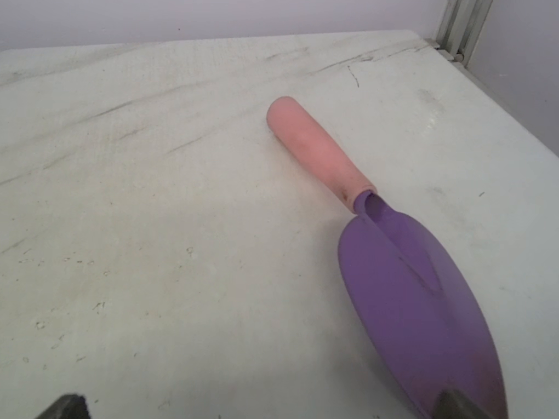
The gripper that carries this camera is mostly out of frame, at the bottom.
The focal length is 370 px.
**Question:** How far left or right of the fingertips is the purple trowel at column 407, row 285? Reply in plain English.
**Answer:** Measured left/right from the fingertips, the purple trowel at column 407, row 285 sits 0.062 meters right.

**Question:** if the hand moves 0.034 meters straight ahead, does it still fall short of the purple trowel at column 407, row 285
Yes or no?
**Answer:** yes

